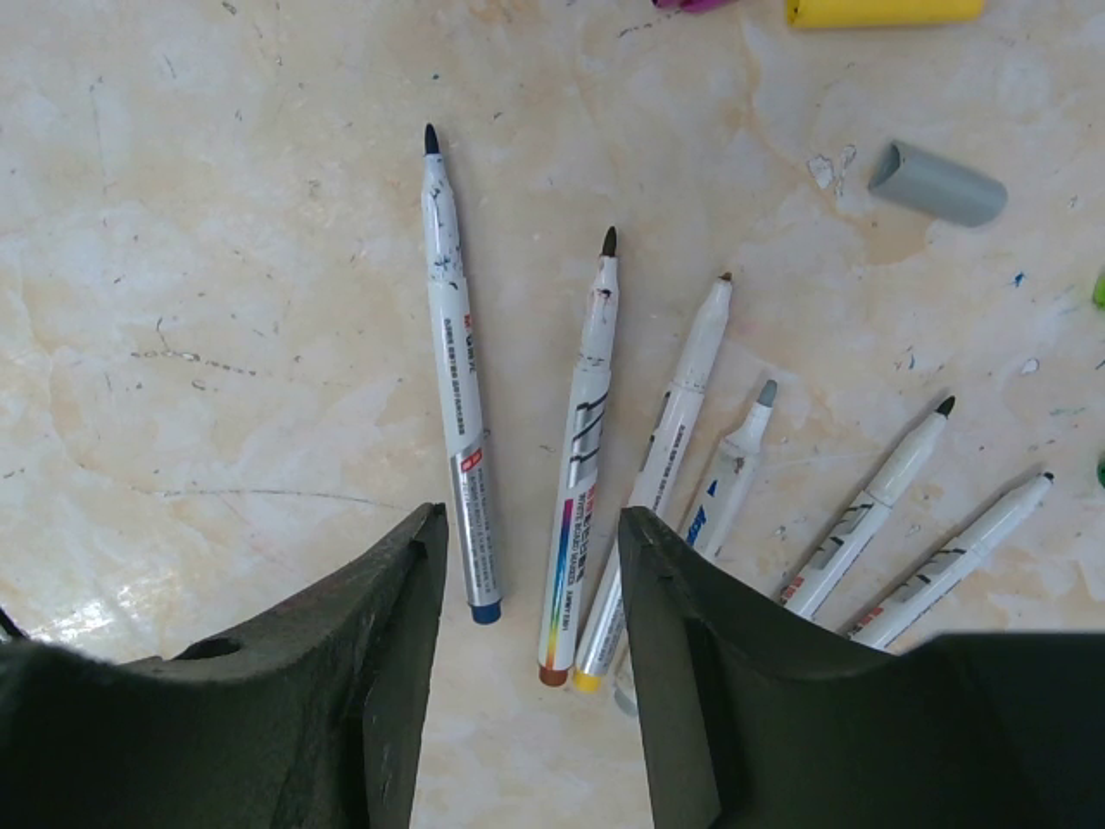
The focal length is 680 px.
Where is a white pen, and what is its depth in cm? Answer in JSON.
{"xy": [451, 315], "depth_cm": 16.8}
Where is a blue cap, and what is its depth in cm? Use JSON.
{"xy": [486, 613], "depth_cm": 19.6}
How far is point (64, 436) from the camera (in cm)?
18.4
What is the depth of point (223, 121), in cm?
16.1
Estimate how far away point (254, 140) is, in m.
0.16
